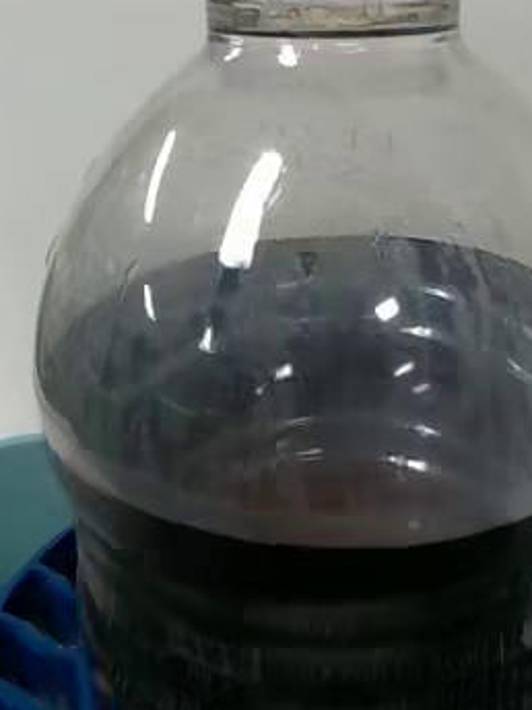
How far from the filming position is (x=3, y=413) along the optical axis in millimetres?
610

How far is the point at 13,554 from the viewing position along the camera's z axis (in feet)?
1.305

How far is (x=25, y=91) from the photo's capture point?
410mm

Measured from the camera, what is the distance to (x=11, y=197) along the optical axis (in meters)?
0.469

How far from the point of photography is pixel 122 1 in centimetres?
31.8

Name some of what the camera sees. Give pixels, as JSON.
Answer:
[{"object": "bottle", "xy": [335, 420]}]

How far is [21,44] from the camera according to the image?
39.7 centimetres

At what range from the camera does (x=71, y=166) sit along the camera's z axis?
1.316 feet

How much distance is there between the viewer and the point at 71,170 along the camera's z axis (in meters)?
0.403
